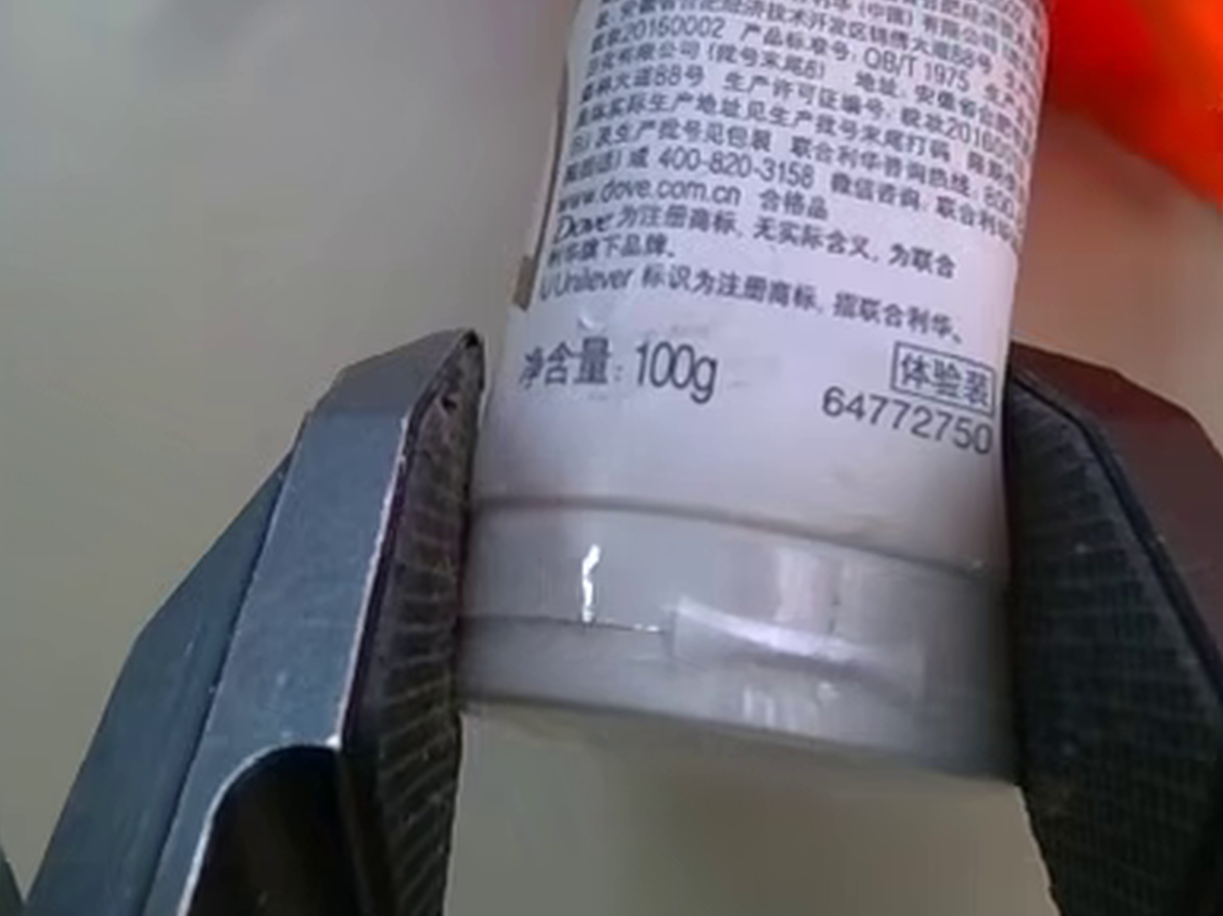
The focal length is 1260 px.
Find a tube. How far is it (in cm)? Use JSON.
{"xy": [739, 480], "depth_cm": 7.5}
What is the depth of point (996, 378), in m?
0.084
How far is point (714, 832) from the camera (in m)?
0.081
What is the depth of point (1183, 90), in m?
0.099
